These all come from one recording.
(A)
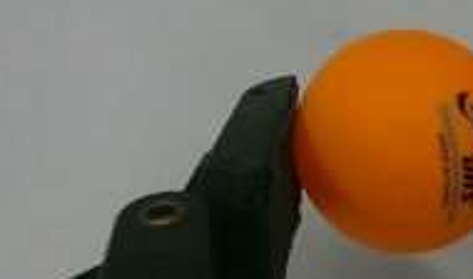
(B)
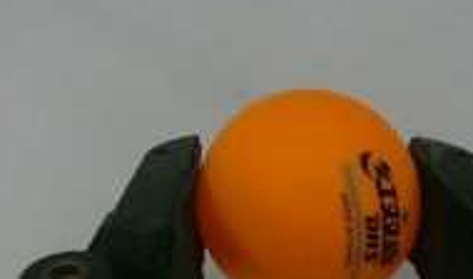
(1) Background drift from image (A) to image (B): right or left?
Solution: left
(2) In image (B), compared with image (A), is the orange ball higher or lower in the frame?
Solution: lower
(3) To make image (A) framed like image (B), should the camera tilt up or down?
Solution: up
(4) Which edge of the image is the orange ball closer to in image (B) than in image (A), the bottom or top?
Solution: bottom
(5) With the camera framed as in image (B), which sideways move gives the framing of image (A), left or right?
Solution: left
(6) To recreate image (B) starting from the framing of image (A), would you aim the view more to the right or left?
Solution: right
